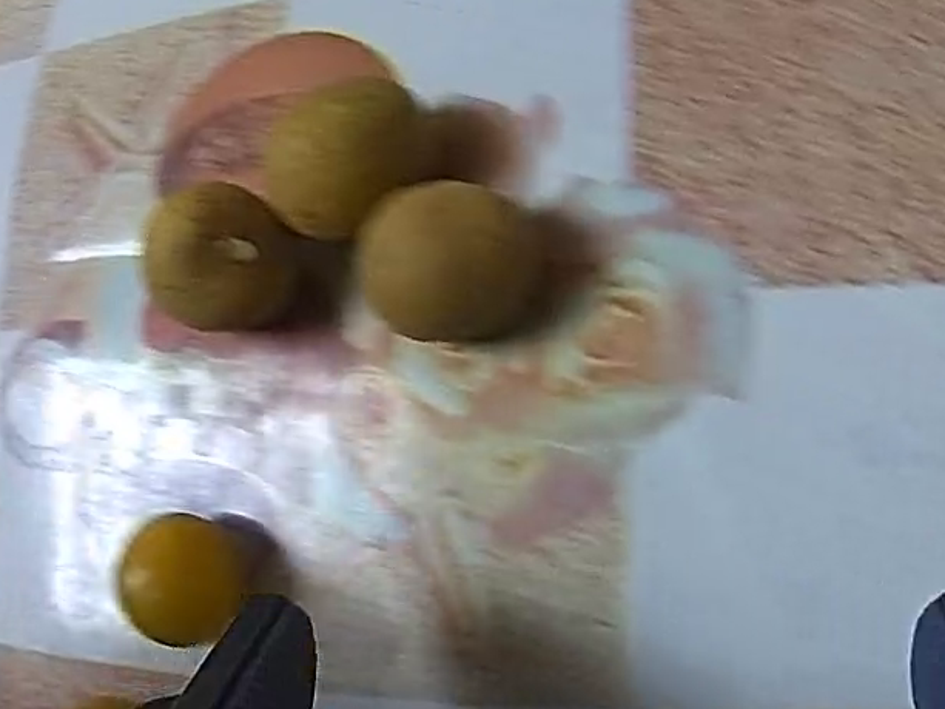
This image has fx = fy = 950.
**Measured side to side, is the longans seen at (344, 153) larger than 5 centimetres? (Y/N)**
N.

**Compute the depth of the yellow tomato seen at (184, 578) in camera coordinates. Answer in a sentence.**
Relative to the camera, the yellow tomato seen at (184, 578) sits at a depth of 13.5 centimetres.

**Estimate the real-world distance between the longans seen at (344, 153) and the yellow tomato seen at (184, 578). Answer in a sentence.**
The distance from the longans seen at (344, 153) to the yellow tomato seen at (184, 578) is 7.0 centimetres.

